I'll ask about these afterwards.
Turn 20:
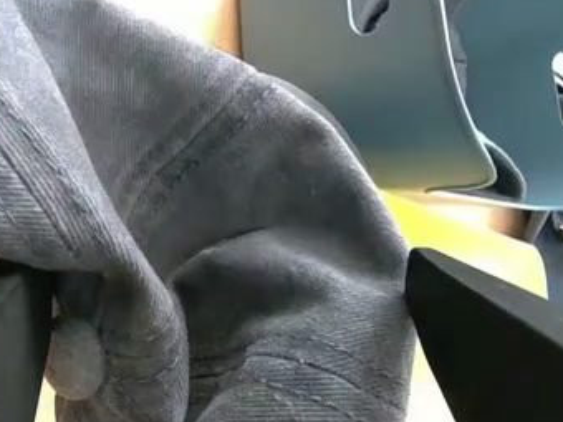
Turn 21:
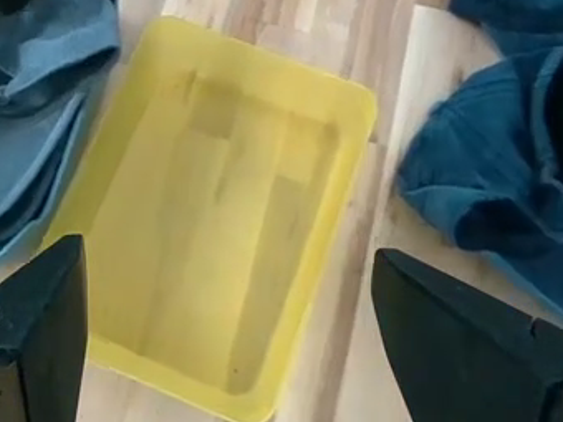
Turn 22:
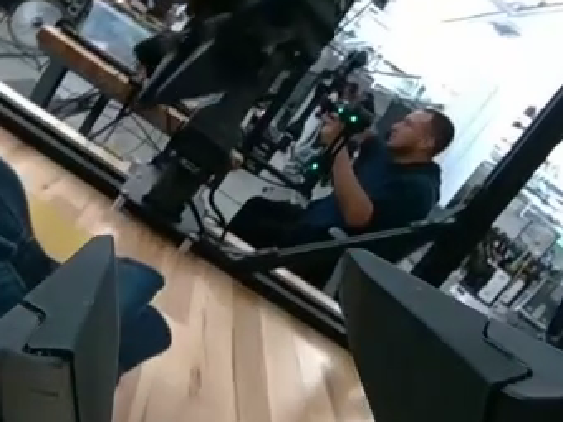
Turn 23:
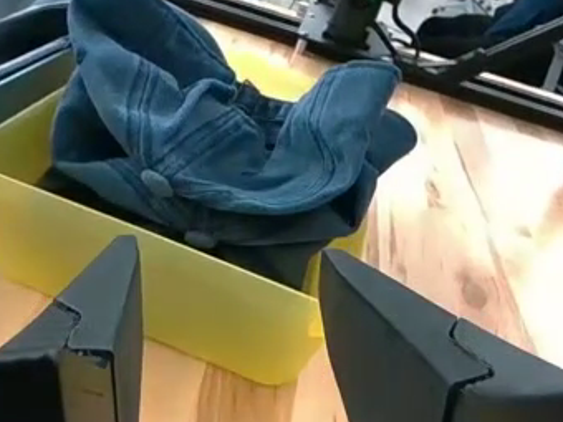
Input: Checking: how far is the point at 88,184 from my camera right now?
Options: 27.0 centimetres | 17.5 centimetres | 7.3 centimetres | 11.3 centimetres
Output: 27.0 centimetres
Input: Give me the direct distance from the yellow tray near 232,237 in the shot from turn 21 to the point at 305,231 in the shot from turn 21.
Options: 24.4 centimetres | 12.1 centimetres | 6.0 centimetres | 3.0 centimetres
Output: 6.0 centimetres
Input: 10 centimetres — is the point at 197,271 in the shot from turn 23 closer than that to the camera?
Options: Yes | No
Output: No
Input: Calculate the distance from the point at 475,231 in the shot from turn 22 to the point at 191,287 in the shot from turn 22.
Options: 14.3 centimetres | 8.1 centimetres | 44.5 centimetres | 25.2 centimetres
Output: 44.5 centimetres
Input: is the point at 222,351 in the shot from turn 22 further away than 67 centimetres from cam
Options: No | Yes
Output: No
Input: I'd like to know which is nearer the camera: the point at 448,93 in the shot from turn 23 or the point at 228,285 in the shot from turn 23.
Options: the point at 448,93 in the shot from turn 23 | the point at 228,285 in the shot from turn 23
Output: the point at 228,285 in the shot from turn 23
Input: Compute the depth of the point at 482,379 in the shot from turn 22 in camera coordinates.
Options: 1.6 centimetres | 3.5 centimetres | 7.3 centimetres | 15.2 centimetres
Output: 7.3 centimetres
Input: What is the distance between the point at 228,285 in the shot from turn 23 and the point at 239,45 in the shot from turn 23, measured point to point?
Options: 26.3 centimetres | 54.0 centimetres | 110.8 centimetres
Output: 54.0 centimetres
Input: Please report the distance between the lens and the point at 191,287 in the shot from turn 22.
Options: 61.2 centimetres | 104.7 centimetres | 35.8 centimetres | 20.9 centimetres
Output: 61.2 centimetres
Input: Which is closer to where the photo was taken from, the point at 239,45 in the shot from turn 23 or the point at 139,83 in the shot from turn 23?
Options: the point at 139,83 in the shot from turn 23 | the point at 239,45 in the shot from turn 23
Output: the point at 139,83 in the shot from turn 23
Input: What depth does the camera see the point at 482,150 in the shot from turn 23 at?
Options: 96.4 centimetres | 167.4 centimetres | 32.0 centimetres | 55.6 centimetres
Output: 55.6 centimetres
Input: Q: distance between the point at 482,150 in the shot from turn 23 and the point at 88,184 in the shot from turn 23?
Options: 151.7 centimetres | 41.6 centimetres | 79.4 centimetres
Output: 41.6 centimetres
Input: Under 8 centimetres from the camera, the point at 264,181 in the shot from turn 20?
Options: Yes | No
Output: No
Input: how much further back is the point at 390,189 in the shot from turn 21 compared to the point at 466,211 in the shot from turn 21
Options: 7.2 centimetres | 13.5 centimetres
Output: 7.2 centimetres
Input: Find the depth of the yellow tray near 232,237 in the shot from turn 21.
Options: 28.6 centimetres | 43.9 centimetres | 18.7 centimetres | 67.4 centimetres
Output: 43.9 centimetres
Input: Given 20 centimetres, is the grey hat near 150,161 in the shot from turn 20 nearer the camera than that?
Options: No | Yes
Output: Yes
